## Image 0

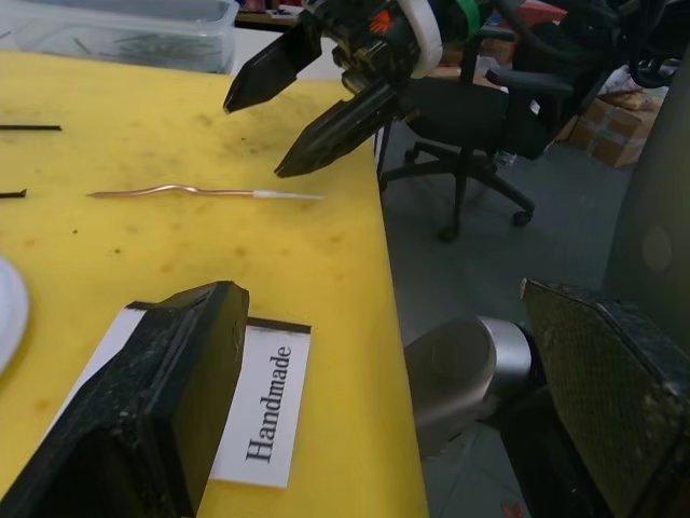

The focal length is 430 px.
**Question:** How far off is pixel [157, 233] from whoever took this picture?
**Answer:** 236 millimeters.

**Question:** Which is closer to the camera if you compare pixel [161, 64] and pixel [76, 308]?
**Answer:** Closer: pixel [76, 308]

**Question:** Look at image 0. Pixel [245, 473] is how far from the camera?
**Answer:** Close to 145 millimeters.

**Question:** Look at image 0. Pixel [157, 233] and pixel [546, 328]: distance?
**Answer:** The distance is about 210 millimeters.

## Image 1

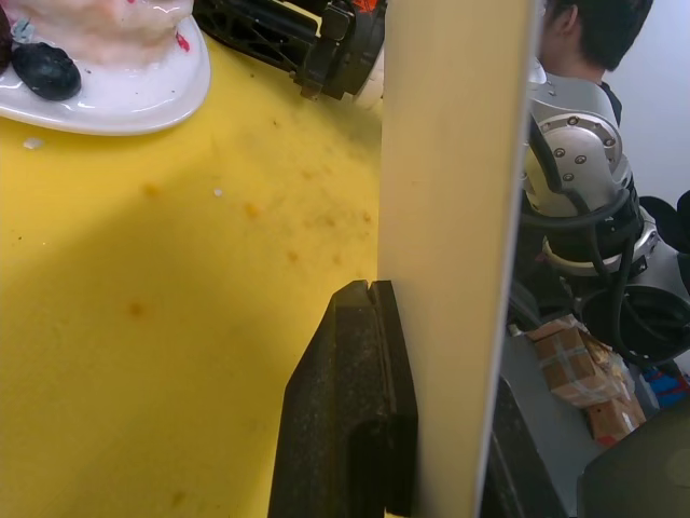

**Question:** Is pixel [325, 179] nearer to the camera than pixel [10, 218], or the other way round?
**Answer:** pixel [10, 218]

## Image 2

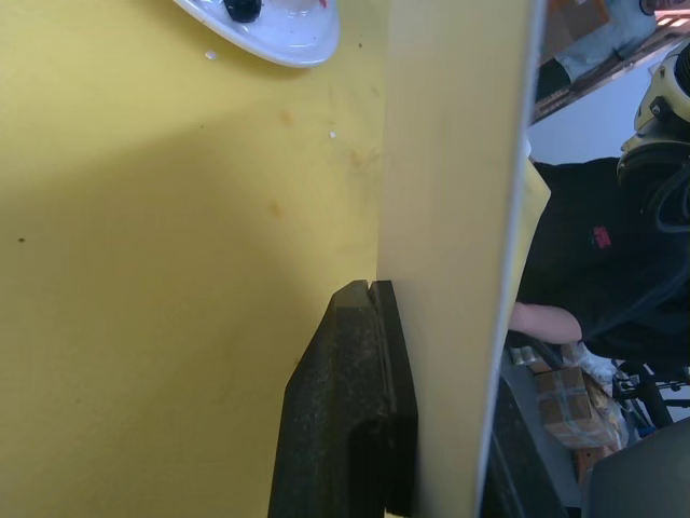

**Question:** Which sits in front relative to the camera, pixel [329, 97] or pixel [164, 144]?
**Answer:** Pixel [164, 144].

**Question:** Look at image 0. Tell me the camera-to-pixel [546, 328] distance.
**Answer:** Looks like 92 millimeters.

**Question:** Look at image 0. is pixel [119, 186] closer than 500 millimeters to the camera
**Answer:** Yes

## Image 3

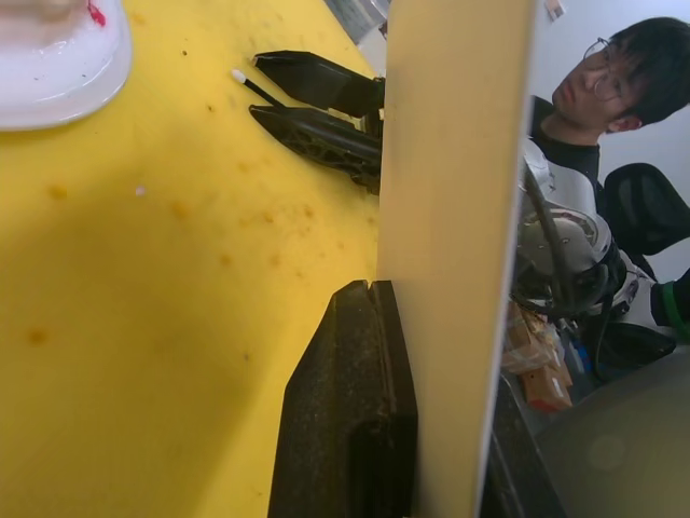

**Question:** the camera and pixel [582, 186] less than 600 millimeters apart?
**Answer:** Yes

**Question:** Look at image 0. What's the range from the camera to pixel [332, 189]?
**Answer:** The depth is 290 millimeters.

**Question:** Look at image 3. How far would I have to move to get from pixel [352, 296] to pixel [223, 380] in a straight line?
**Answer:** About 75 millimeters apart.

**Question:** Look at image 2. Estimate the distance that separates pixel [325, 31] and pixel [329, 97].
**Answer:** It's about 27 millimeters.

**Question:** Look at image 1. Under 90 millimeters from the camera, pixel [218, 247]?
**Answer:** No

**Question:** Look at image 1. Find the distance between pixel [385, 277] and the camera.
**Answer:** About 89 millimeters.

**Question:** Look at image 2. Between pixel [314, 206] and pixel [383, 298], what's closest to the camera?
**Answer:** Pixel [383, 298].

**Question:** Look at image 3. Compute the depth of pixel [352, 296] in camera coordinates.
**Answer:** Somewhere near 79 millimeters.

